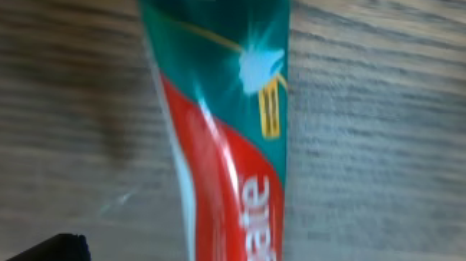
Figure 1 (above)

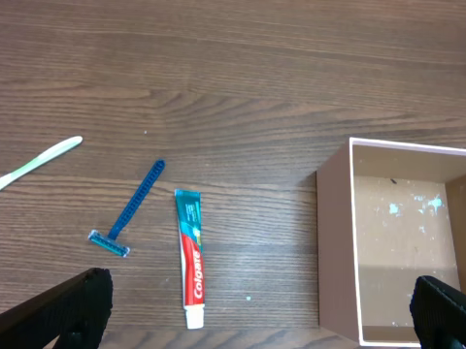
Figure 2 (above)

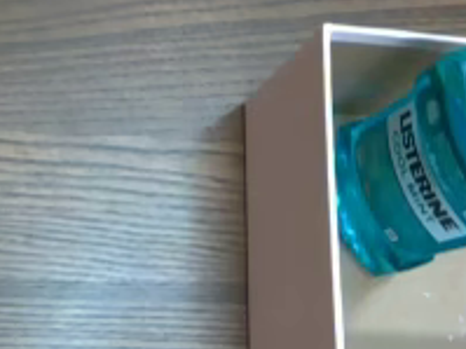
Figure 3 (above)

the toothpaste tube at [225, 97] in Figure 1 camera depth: 7.6 cm
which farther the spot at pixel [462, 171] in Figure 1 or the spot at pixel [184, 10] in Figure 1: the spot at pixel [462, 171] in Figure 1
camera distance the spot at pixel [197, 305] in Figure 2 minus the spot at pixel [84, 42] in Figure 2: -10.9 cm
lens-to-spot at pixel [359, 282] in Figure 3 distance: 40.5 cm
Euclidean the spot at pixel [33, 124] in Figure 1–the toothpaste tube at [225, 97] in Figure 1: 5.3 cm
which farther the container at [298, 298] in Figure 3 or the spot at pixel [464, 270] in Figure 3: the spot at pixel [464, 270] in Figure 3
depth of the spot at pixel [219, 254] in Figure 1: 9.9 cm
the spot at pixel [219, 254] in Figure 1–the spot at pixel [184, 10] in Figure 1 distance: 5.2 cm
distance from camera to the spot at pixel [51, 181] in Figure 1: 11.9 cm
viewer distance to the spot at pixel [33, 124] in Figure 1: 10.9 cm
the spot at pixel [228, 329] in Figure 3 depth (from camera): 38.1 cm
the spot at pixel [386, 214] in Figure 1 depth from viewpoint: 11.5 cm
